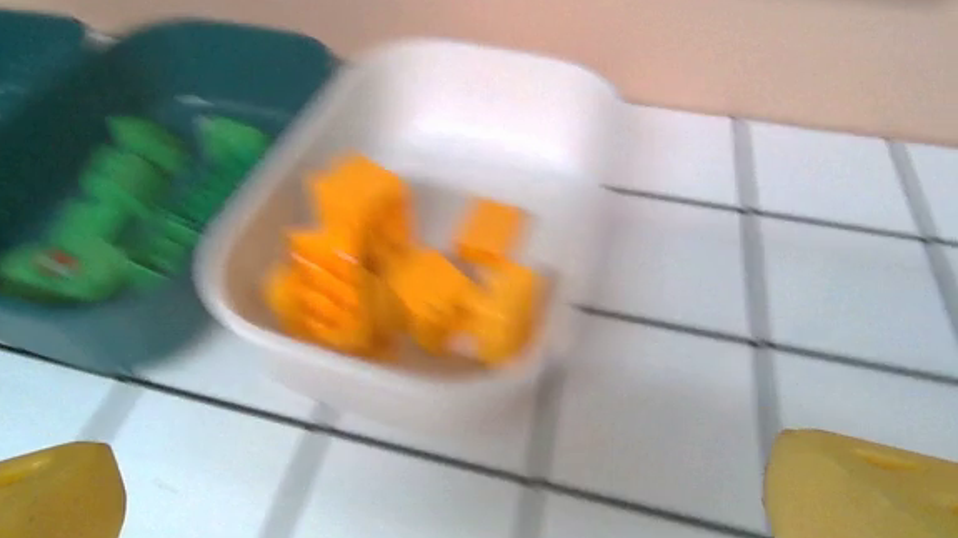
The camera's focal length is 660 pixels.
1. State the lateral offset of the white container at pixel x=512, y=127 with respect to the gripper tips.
0.054 m right, approximately.
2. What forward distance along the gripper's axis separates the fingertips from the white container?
0.349 m ahead.
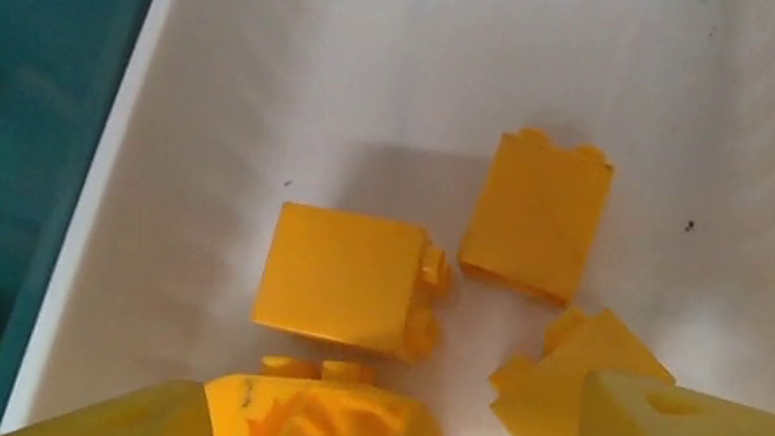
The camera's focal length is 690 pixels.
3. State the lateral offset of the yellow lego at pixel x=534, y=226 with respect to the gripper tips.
0.039 m right, approximately.
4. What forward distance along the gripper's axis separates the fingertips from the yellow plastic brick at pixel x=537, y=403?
0.040 m ahead.
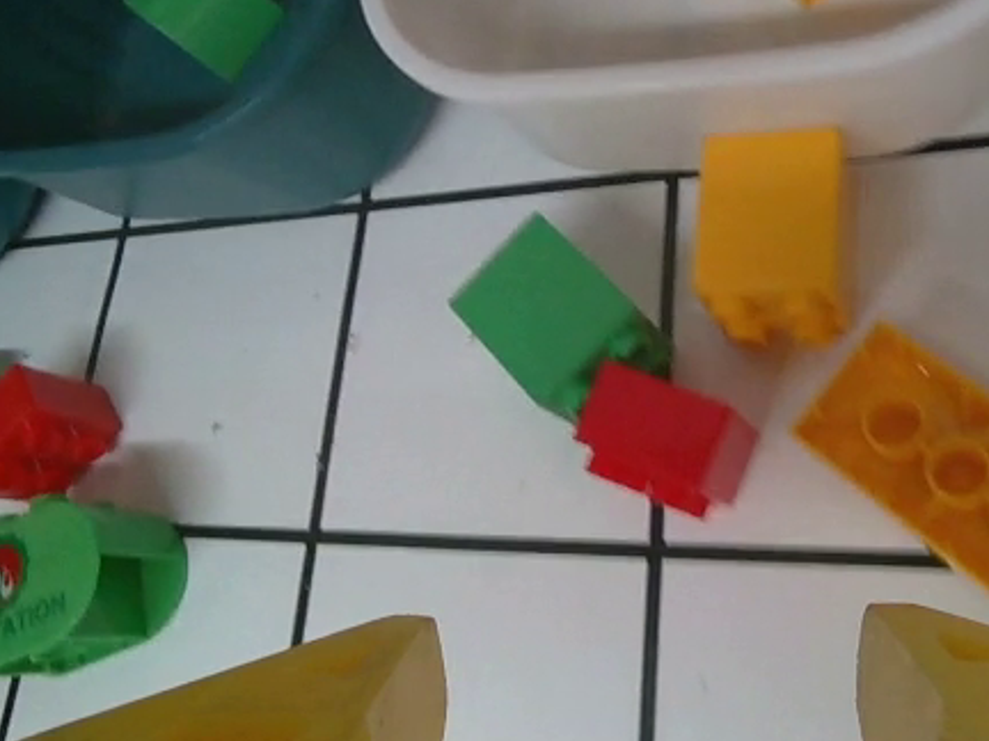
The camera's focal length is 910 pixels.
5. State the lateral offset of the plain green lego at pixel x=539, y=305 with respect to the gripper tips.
0.023 m left, approximately.
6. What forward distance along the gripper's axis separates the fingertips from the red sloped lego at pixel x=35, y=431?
0.152 m ahead.
